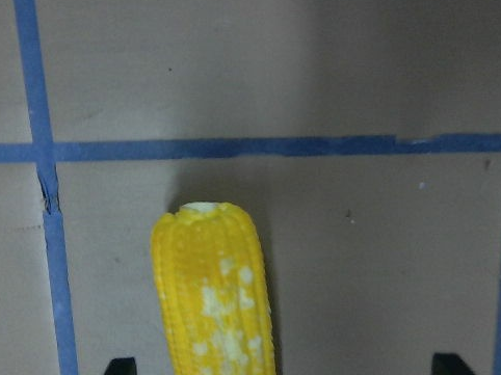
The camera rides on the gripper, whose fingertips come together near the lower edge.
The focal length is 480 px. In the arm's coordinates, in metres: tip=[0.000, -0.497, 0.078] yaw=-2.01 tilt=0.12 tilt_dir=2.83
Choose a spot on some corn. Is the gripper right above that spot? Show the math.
Corn: at (206, 249)
Where the gripper would land: (267, 288)
Error right in the image ≈ -0.027 m
Error up in the image ≈ 0.023 m
Image right, in the arm's axes = (cos(yaw), sin(yaw)) = (cos(-2.01), sin(-2.01)) = (-0.425, -0.905)
Image up, in the arm's axes = (-sin(yaw), cos(yaw)) = (0.905, -0.425)
Move = error right × image right + error up × image up = -0.027 × (-0.425, -0.905) + 0.023 × (0.905, -0.425) = (0.032, 0.015) m
New position = tip + move = (0.000, -0.497) + (0.032, 0.015) = (0.032, -0.482) m
Length of the move = √(0.032² + 0.015²) = 0.035 m
Lined up (within 0.02 m)? 0.035 ≥ 0.02, so no
